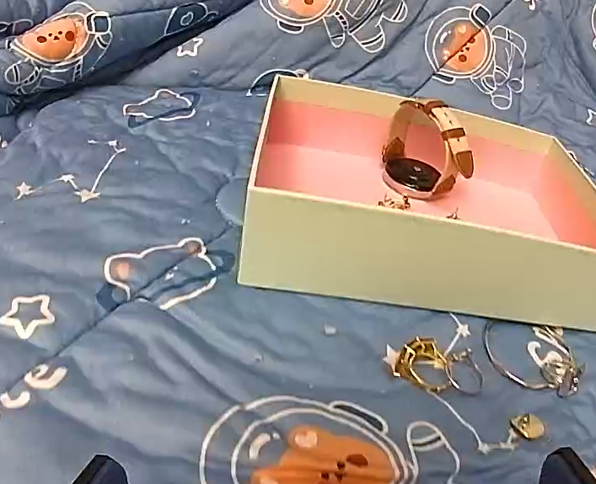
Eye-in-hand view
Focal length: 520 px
Q: How far is the spot at pixel column 195, row 276 from where the picture was taken?
a) 10.8 centimeters
b) 22.2 centimeters
A: b) 22.2 centimeters
Q: am i right that the spot at pixel column 349, row 44 is further from camera than the spot at pixel column 322, row 436
a) No
b) Yes
A: b) Yes
Q: distance the spot at pixel column 201, row 320 and the spot at pixel column 349, row 44
a) 8.2 centimeters
b) 19.1 centimeters
c) 12.5 centimeters
d) 29.0 centimeters
A: d) 29.0 centimeters
Q: how far between the spot at pixel column 570, row 151 and the spot at pixel column 322, row 436
a) 142.7 centimeters
b) 274.0 centimeters
c) 74.3 centimeters
d) 38.7 centimeters
A: d) 38.7 centimeters
Q: Please report the distance between the lens and the spot at pixel column 201, row 320.
a) 39.4 centimeters
b) 20.1 centimeters
A: b) 20.1 centimeters
